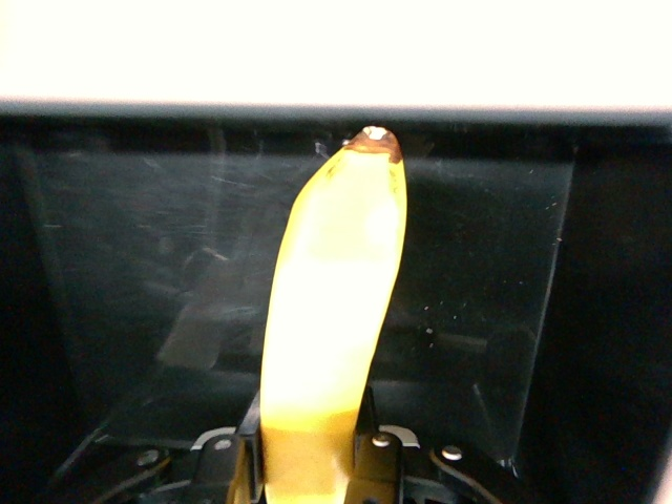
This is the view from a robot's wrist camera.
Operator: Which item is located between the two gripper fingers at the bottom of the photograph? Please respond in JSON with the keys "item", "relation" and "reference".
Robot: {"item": "banana", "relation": "between", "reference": "the two gripper fingers"}
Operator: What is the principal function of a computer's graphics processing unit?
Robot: A graphics processing unit performs many calculations in parallel, chiefly to render images and video.
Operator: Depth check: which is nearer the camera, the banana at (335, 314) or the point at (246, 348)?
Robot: the banana at (335, 314)
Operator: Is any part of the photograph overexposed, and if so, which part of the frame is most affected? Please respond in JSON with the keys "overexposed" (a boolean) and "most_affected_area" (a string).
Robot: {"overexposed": true, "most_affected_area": "the band across the top of the frame"}
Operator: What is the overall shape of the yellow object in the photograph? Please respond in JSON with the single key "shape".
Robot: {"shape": "elongated and slightly curved, narrowing towards the upper end"}
